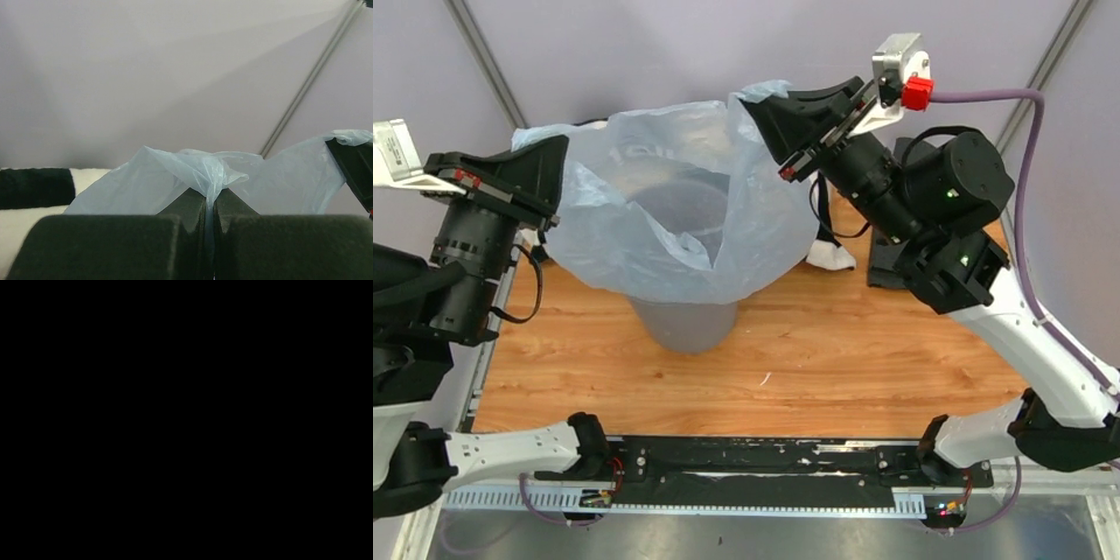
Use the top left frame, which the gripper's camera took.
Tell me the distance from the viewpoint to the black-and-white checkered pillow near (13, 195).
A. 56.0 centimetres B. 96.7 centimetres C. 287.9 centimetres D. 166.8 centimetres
A
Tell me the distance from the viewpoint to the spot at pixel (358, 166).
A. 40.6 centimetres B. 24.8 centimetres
B
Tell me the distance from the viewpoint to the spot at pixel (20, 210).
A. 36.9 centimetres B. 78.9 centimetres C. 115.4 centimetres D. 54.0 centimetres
D
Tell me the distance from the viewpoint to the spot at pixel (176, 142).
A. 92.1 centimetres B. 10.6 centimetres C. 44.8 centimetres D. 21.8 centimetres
A
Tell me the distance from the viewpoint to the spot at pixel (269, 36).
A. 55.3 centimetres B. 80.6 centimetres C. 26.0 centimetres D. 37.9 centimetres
B
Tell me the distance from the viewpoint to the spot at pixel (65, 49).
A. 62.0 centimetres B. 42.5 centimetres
A
